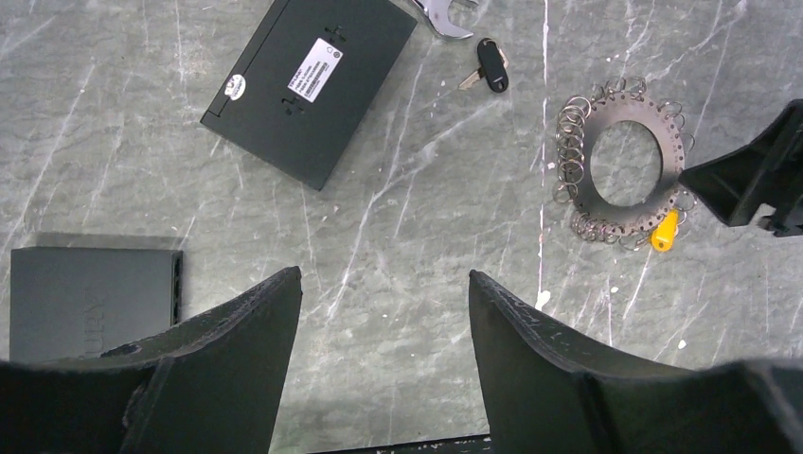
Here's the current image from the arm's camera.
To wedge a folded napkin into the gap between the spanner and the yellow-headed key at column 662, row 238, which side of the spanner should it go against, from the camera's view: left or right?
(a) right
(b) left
(a) right

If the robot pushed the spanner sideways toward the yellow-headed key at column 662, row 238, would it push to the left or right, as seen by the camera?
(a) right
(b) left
(a) right

